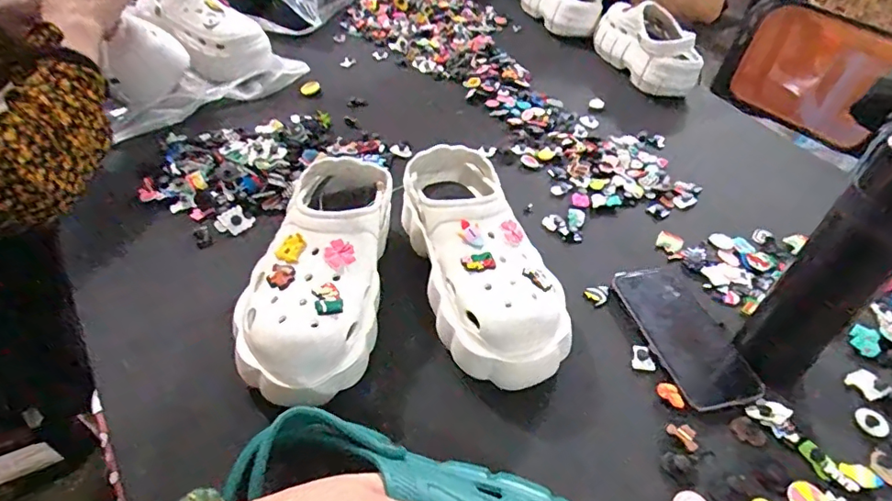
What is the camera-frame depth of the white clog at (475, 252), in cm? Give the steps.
Edge pixels: (443, 144), (526, 389)
Real size parallel to the image plane ~ 25.1 cm
Size in pixels = sqrt((526 - 443)**2 + (389 - 144)**2) = 259 px
Focal length ~ 530 px
Depth = focal length * real size / size in pixels = 530 * 25.1 / 259 = 51.4 cm
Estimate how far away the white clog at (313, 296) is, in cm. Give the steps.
Edge pixels: (325, 156), (297, 406)
Real size parallel to the image plane ~ 23.1 cm
Size in pixels = sqrt((325 - 297)**2 + (406 - 156)**2) = 252 px
Depth = focal length * real size / size in pixels = 530 * 23.1 / 252 = 48.6 cm
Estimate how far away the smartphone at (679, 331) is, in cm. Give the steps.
Edge pixels: (641, 269), (735, 406)
Real size parallel to the image plane ~ 16.3 cm
Size in pixels = sqrt((735 - 641)**2 + (406 - 269)**2) = 166 px
Depth = focal length * real size / size in pixels = 530 * 16.3 / 166 = 52.0 cm
